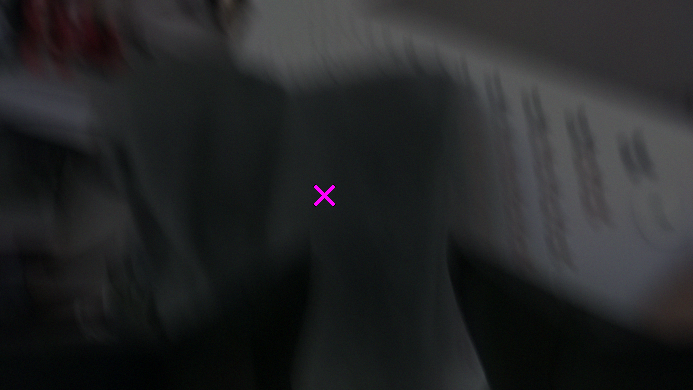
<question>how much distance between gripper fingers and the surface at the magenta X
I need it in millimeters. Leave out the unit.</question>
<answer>50</answer>
